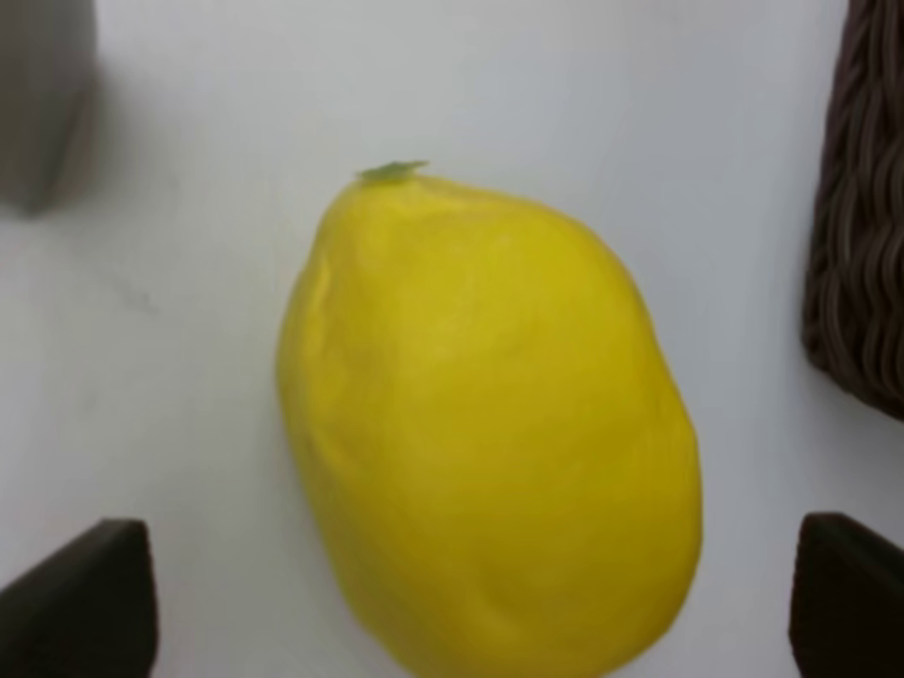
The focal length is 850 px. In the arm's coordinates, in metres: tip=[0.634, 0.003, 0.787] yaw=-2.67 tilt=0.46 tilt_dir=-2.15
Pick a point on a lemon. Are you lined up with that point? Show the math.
Lemon: at (486, 432)
Spot straight below the gripper: (485, 563)
Gap right in the picture ~ 0.000 m
Gap up in the picture ~ 0.019 m
Picture right, in the arm's axes = (cos(yaw), sin(yaw)) = (cos(-2.67), sin(-2.67)) = (-0.891, -0.454)
Picture up, in the arm's axes = (-sin(yaw), cos(yaw)) = (0.454, -0.891)
Move = gap right * picture right + gap up * picture up = 0.000 * (-0.891, -0.454) + 0.019 * (0.454, -0.891) = (0.009, -0.017) m
Goal = tip + move = (0.634, 0.003) + (0.009, -0.017) = (0.643, -0.014) m
Length of the move = sqrt(0.009**2 + (-0.017)**2) = 0.019 m
Lined up (within 0.02 m)? 0.019 < 0.02, so yes
